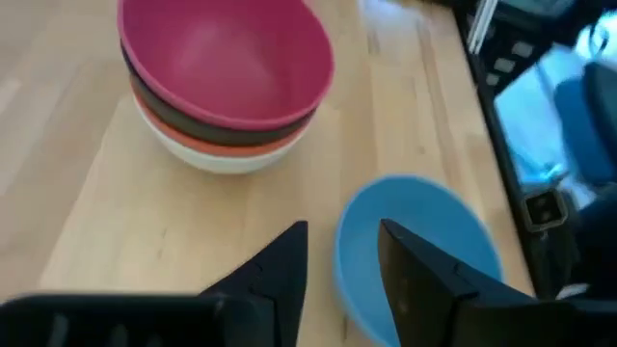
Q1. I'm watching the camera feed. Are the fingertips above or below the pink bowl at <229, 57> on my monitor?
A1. below

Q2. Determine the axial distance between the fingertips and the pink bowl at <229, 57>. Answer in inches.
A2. ~8.3 inches

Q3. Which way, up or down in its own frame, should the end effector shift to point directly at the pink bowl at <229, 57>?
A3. up

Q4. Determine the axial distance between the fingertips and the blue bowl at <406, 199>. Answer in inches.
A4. ~7.3 inches

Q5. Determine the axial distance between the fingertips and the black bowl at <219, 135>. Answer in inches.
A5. ~4.4 inches

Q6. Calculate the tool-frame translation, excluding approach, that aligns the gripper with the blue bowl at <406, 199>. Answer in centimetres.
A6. 8.3 centimetres right; 7.0 centimetres down

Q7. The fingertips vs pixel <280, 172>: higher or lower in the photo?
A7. lower

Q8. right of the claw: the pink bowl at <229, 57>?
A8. no

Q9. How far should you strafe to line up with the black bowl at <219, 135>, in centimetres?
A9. 7.3 centimetres left

